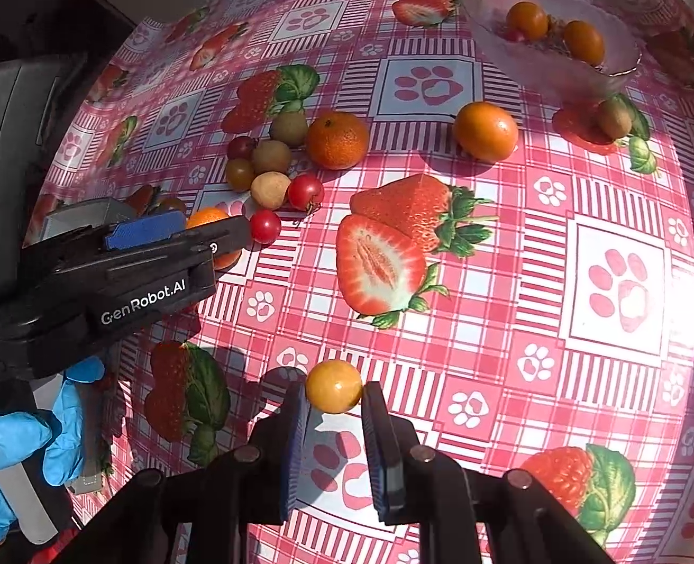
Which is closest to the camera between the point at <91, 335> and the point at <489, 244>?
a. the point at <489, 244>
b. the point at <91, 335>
b
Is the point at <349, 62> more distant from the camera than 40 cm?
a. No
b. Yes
a
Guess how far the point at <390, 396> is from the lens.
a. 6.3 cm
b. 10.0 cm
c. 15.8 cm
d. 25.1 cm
c
